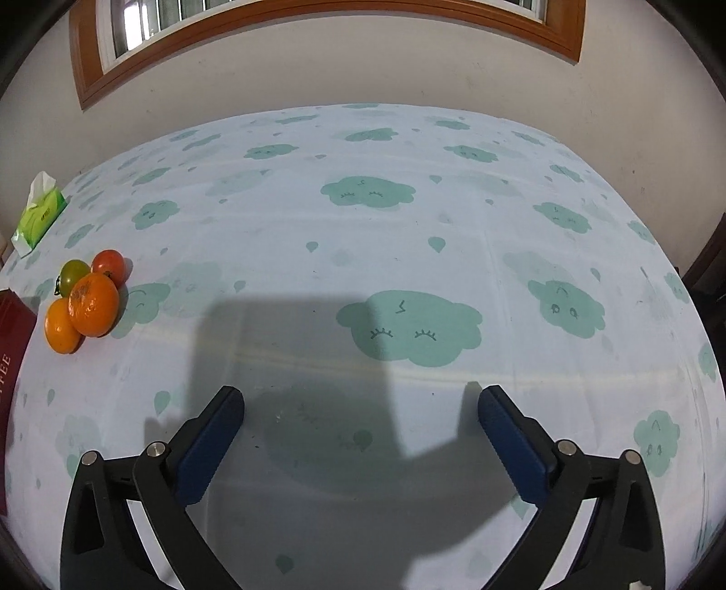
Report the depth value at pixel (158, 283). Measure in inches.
6.0
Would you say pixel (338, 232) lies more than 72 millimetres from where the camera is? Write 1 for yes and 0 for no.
1
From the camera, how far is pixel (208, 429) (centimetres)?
7.7
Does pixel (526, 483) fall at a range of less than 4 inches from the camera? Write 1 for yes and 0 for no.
1
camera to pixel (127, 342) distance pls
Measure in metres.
0.126
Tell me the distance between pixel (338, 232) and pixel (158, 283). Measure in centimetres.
12.9
